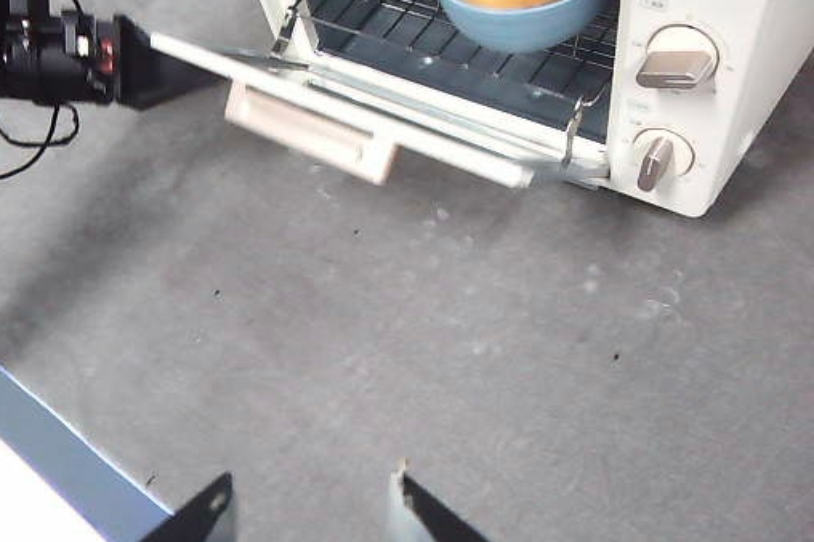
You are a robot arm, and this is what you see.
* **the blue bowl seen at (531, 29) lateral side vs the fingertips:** right
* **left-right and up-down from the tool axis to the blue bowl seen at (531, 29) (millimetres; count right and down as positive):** 128, -95
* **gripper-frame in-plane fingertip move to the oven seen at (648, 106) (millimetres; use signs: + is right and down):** 192, -53
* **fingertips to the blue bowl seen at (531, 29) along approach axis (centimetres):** 35.1
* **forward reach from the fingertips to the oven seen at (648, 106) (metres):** 0.323
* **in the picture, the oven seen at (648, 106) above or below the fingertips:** above
